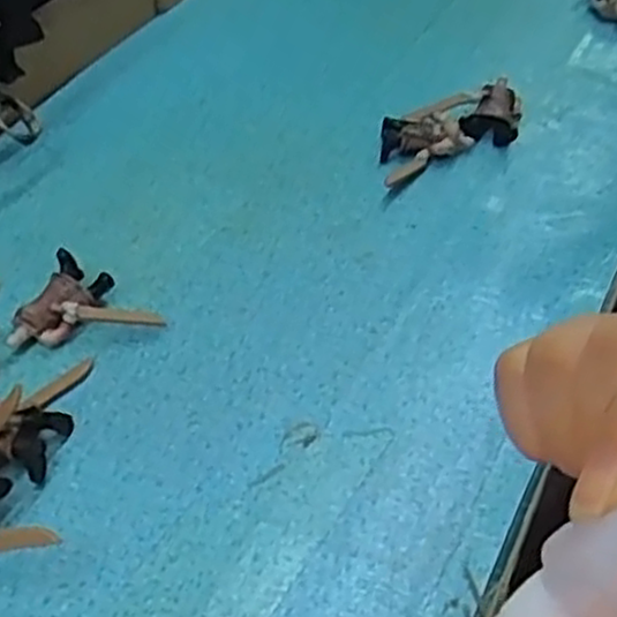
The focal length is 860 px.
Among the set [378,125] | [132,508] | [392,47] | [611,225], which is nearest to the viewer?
[132,508]

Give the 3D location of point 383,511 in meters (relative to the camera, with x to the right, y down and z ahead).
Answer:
(0.034, 0.091, 0.379)

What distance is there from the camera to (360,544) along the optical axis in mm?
367

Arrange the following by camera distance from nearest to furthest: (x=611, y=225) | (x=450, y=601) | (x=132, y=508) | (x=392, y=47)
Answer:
(x=450, y=601)
(x=132, y=508)
(x=611, y=225)
(x=392, y=47)

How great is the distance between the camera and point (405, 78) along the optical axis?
0.670 m

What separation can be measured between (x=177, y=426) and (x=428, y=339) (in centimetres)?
13.9

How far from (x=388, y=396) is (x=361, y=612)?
11.6 centimetres

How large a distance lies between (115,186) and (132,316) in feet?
0.466

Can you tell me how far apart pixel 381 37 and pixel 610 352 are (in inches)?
22.61

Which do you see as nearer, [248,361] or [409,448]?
[409,448]

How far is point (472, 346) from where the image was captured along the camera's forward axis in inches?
17.68

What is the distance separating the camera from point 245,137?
0.595 metres

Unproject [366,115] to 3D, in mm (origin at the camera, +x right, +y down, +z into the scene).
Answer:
(42, -137, 623)

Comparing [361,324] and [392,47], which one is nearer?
[361,324]

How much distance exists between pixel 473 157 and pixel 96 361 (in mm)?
281

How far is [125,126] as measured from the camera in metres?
0.621

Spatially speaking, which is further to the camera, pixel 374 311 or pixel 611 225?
pixel 611 225

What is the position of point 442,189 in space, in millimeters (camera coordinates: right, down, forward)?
(85, -75, 551)

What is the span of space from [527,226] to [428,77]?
0.684 ft

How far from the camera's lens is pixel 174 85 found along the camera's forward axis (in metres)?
0.660

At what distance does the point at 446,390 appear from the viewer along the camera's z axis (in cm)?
42.7

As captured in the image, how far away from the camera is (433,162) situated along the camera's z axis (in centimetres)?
56.3

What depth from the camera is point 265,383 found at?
1.428ft
